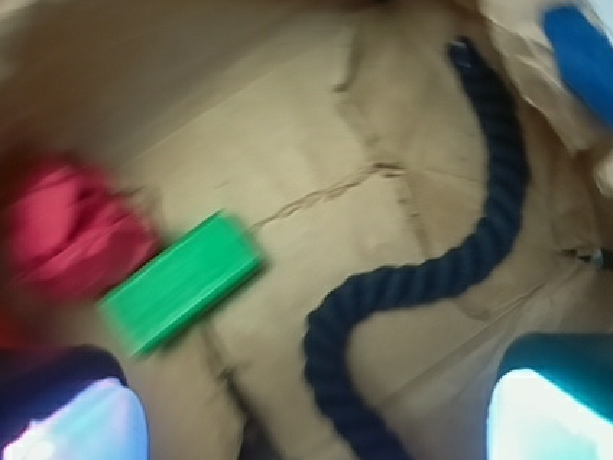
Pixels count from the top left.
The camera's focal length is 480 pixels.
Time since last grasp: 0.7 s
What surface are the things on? Creased brown paper or cardboard
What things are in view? Dark rope, green block, crumpled red item, blue item, brown paper
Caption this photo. A dark rope and a green block lie on creased brown paper beside a crumpled red item.
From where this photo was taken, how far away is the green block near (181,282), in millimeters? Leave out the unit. 199
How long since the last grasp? It has been 0.7 s since the last grasp.
